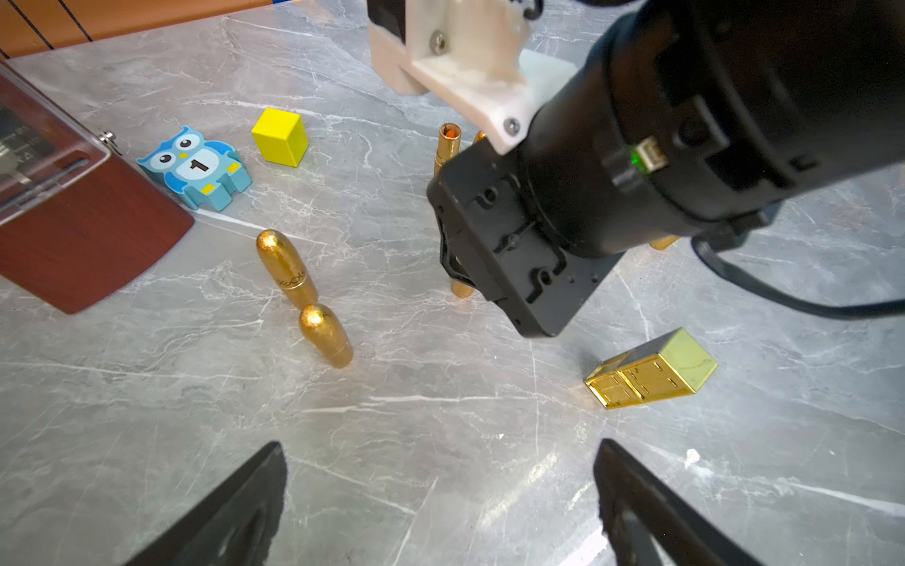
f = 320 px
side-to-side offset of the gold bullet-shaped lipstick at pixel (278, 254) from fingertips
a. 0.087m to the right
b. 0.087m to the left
b
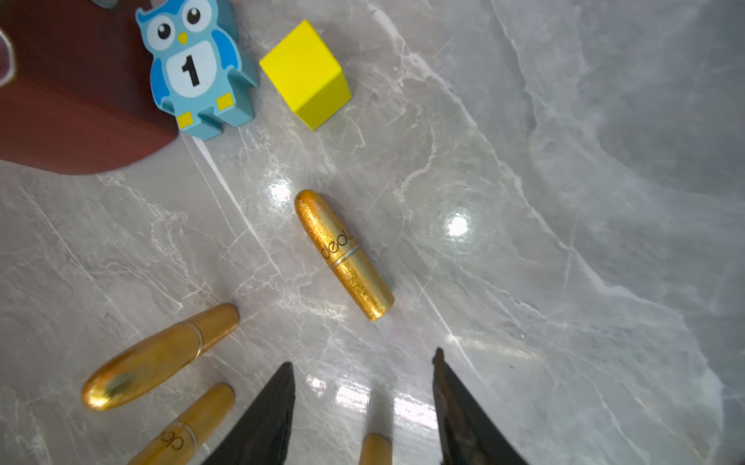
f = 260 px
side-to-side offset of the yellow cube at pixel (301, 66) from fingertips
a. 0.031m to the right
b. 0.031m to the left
b
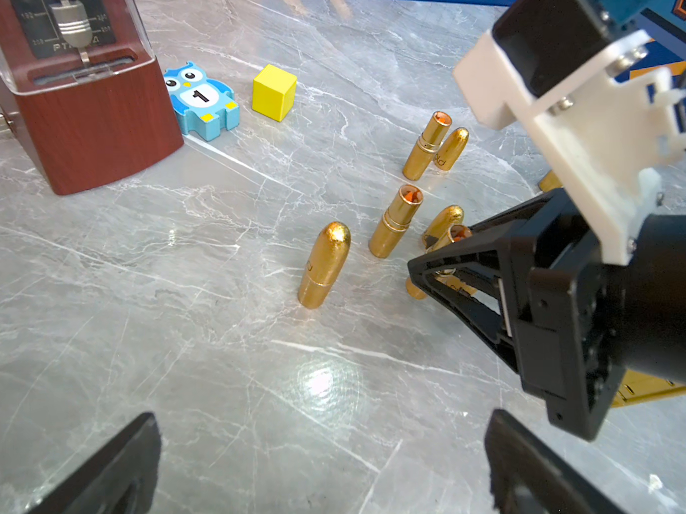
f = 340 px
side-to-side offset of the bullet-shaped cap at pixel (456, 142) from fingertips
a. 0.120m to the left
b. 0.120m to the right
b
